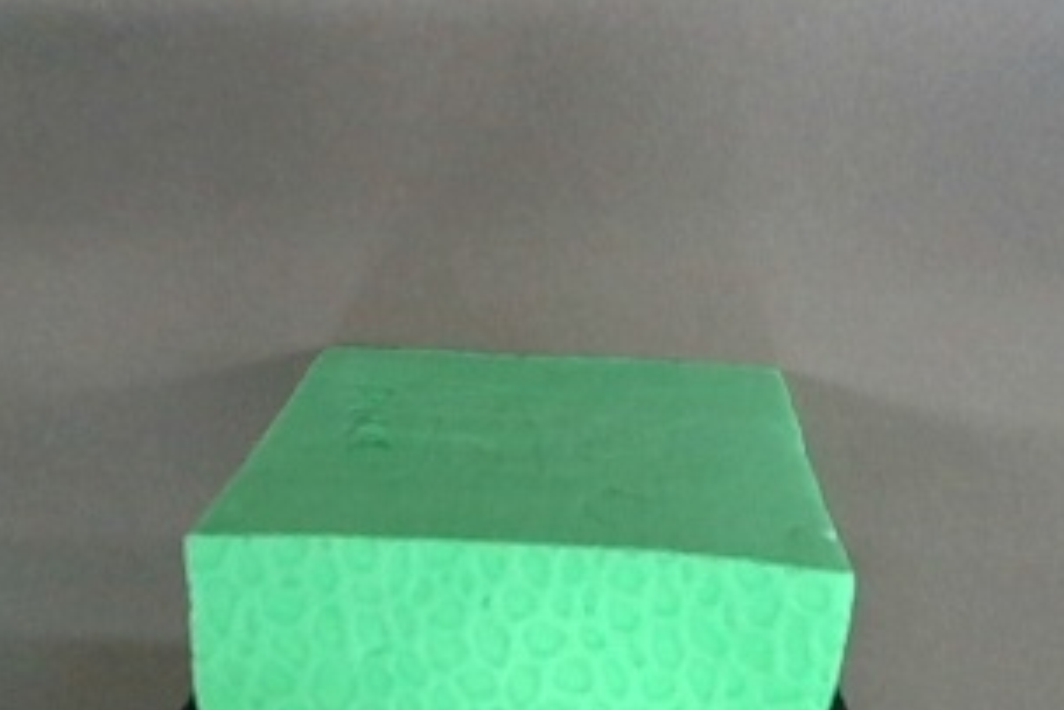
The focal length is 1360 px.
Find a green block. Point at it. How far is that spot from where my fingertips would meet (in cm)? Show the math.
Where the fingertips would meet: at (525, 680), depth ~ 16.4 cm
Green block: at (523, 603), depth ~ 12.2 cm
Forward = object depth - fingertip depth = 12.2 - 16.4 = -4.2 cm
Right of the fingertips ~ 0.3 cm
Down from the fingertips ~ -2.2 cm
Distance = sqrt(forward**2 + right**2 + down**2) = sqrt((-4.2)**2 + 0.3**2 + (-2.2)**2) = 4.8 cm
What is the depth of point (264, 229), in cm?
17.3
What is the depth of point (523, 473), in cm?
13.7
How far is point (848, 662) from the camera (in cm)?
18.3
